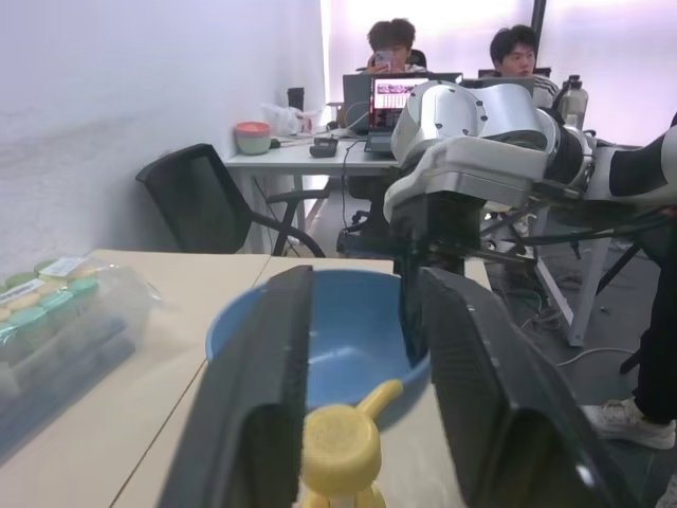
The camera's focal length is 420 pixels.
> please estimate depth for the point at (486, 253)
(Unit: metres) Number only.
0.246
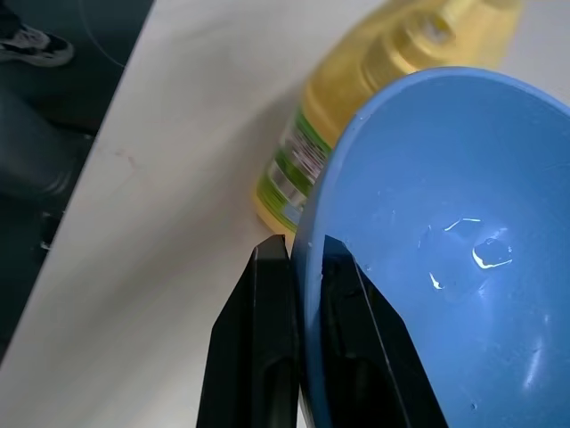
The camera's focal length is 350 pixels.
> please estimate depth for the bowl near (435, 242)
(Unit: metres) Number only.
0.138
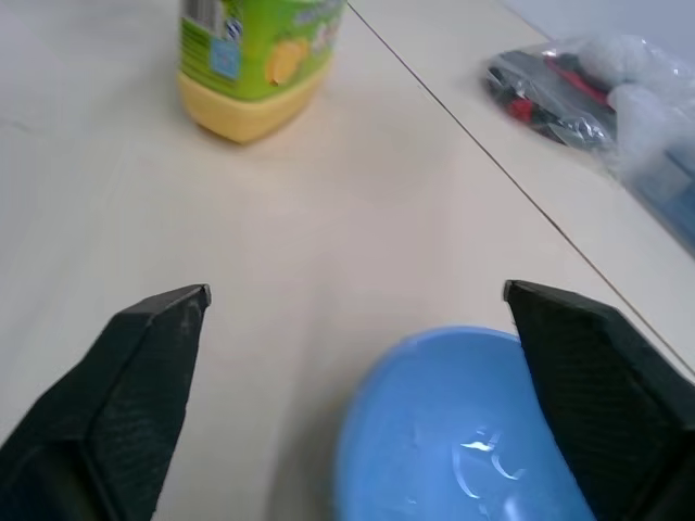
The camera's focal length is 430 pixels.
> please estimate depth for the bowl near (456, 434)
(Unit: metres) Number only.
0.186
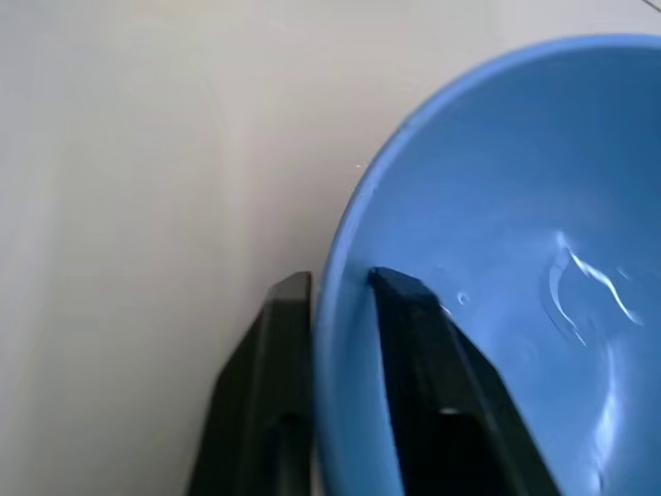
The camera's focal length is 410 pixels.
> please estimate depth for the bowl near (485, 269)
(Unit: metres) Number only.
0.116
